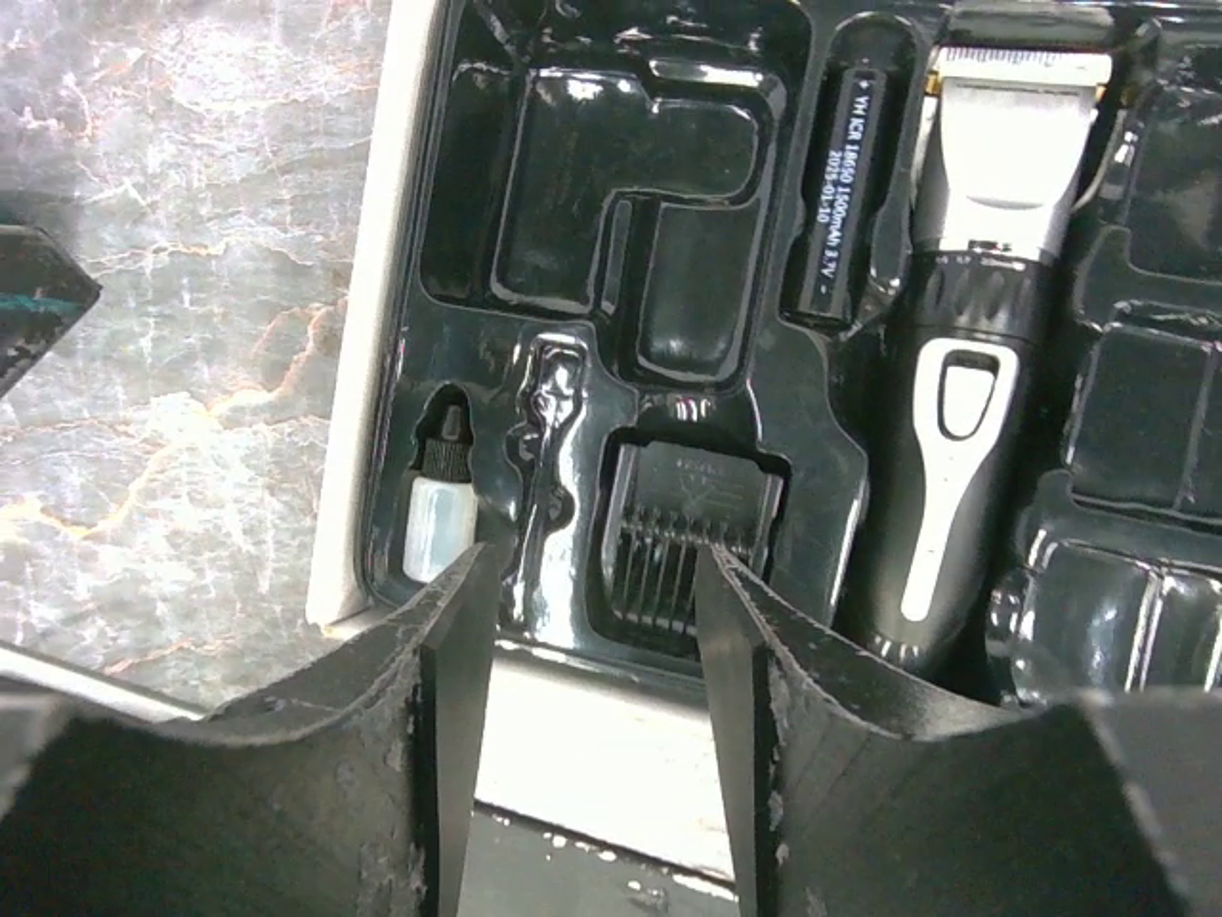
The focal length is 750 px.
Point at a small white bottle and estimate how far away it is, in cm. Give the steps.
Position in the image: (443, 505)
Endpoints: (411, 491), (476, 497)
Apparent span = sqrt((476 - 411)^2 + (497 - 491)^2) = 65 px
Actual span: about 2.0 cm
Depth = focal length * actual span / apparent span = 750 * 2.0 / 65 = 23.1 cm
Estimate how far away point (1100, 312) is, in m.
0.184
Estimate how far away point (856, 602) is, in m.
0.204
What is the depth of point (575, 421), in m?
0.213
